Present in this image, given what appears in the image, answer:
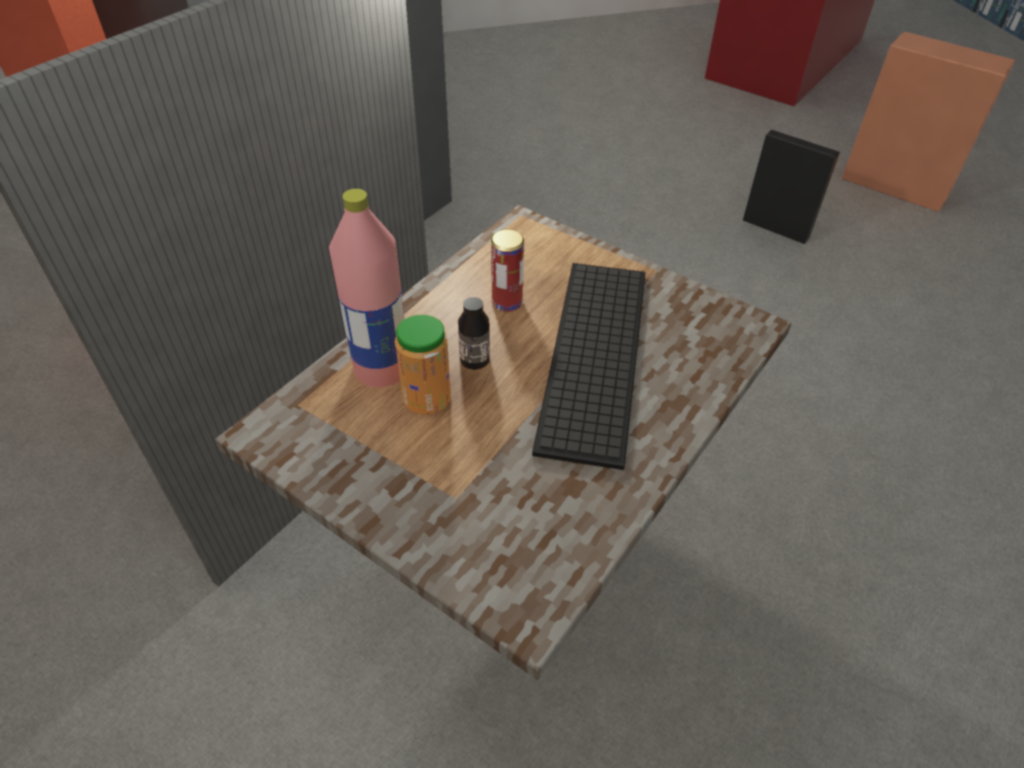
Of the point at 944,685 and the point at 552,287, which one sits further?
the point at 944,685

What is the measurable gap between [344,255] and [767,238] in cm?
199.4

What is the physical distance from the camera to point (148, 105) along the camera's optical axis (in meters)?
1.09

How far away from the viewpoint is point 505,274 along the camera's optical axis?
123.8 cm

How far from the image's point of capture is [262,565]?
69.59 inches

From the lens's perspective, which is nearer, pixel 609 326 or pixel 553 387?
pixel 553 387

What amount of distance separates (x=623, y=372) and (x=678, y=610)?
0.76m

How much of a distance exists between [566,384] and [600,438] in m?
0.11

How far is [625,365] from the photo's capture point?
47.03 inches

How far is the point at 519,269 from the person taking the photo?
4.071 feet

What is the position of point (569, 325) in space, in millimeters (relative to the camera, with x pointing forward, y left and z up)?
(1255, -93, 95)

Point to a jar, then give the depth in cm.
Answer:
(423, 363), 105.9 cm

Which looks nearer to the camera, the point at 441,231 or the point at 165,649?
the point at 165,649

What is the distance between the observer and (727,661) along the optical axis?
5.334 feet

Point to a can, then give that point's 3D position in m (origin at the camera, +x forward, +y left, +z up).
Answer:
[507, 270], at (1.232, 0.007, 0.181)

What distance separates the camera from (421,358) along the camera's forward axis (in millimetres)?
1051

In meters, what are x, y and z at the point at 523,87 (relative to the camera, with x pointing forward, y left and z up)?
(3.381, -0.050, 1.295)

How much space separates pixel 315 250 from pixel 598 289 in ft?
1.86

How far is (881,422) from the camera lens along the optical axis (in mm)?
2084
